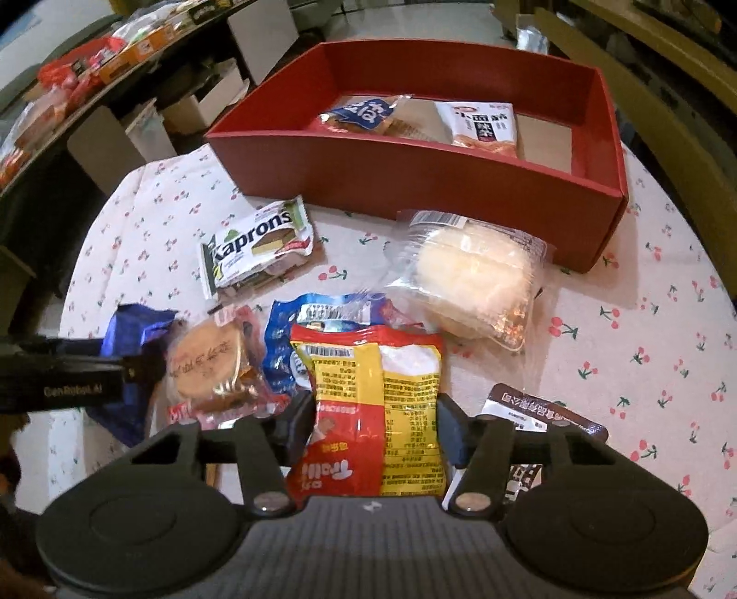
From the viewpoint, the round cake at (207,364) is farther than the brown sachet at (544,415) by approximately 2.9 cm.
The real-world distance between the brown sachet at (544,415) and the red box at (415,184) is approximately 14.3 cm.
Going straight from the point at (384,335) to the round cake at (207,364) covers 9.9 cm.
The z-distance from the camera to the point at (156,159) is 58.7 cm.
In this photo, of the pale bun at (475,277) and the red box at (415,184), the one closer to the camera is the pale bun.
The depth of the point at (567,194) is 14.1 cm.
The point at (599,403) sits 15.0 cm from the camera.
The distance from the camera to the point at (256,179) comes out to 24.8 cm.
